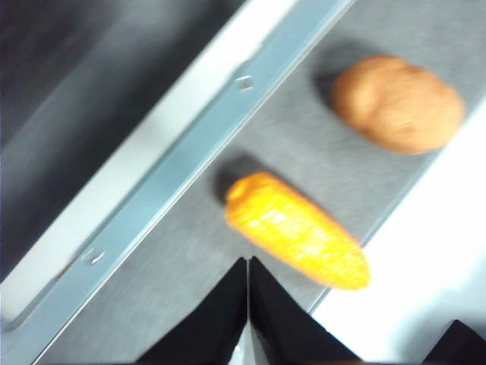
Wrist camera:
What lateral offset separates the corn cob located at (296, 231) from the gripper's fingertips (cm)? 3.0 cm right
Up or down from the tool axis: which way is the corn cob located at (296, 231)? down
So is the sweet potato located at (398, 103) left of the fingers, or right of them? right
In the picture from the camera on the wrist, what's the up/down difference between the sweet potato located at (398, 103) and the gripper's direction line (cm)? 4.1 cm up
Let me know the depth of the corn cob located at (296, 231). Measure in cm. around 22.6 cm
